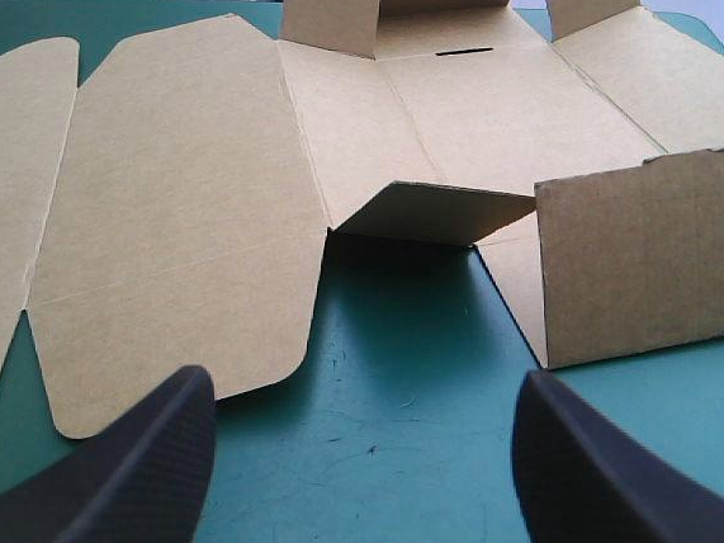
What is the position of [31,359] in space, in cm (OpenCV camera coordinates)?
(-17.0, 4.5, 32.6)

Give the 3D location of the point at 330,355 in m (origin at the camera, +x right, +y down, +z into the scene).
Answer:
(-0.017, 0.045, 0.334)

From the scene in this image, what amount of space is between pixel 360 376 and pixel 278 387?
43mm

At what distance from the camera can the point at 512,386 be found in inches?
12.72

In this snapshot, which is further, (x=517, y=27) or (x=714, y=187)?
(x=517, y=27)

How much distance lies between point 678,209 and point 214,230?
254 millimetres

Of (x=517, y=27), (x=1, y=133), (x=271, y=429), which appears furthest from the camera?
(x=517, y=27)

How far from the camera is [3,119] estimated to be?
0.47m

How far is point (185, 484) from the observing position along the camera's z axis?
105 millimetres

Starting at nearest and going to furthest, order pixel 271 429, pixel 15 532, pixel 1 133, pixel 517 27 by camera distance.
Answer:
pixel 15 532, pixel 271 429, pixel 1 133, pixel 517 27

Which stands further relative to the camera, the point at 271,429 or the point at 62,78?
the point at 62,78

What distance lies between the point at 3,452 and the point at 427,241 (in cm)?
25.1

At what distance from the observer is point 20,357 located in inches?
12.88

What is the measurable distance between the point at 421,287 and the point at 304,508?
5.89 inches

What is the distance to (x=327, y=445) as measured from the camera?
0.29 m

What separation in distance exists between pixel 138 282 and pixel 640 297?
0.27 m

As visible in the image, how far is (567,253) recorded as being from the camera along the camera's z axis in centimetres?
30.8

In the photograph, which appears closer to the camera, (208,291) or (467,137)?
(208,291)

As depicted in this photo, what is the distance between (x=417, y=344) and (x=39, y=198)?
0.27 meters

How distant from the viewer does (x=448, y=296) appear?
14.53 inches

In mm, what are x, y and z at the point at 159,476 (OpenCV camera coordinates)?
(-30, 30, 93)

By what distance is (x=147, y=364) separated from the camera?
32.3 cm

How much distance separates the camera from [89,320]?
34.4cm
